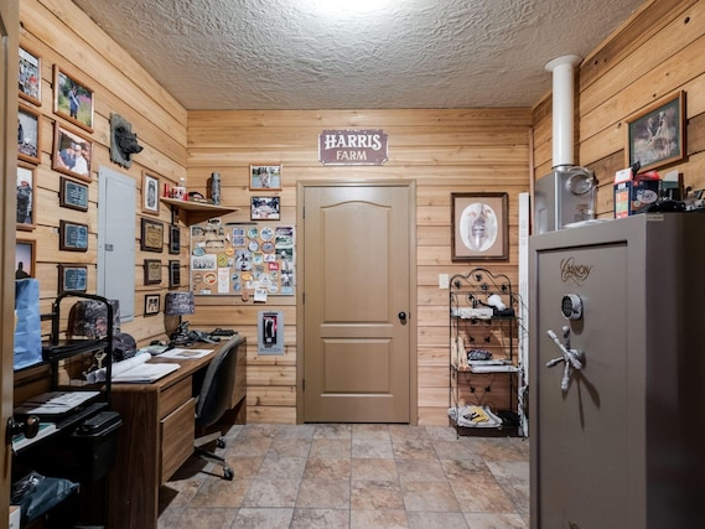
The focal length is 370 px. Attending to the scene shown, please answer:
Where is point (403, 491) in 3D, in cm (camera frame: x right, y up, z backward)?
(30, -137, -224)

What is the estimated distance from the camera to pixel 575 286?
140 cm

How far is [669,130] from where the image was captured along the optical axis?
179cm

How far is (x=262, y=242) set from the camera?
3.17 meters

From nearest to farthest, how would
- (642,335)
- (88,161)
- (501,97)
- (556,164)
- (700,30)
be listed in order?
(642,335) → (700,30) → (88,161) → (556,164) → (501,97)

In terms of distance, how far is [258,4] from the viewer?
1.91m

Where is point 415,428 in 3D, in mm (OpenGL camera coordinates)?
(526, -1368, -3116)

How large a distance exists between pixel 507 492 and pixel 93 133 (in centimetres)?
319

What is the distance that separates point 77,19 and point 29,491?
222cm

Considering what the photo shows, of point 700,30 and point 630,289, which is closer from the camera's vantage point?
point 630,289

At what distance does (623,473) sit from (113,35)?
3.19 metres

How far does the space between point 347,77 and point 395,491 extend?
108 inches

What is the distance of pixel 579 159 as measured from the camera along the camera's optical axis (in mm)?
2538

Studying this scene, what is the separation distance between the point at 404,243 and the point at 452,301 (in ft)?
2.11

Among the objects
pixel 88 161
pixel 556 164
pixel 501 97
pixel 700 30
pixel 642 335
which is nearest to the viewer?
pixel 642 335

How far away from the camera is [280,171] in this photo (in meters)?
3.17

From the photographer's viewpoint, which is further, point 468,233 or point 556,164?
point 468,233

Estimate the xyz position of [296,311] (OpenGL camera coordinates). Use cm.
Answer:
(-48, -40, -317)

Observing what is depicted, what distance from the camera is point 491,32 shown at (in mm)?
2170

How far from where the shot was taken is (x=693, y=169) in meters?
1.68

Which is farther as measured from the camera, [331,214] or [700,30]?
[331,214]

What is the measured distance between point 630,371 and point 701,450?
0.29 m

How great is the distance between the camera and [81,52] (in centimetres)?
194
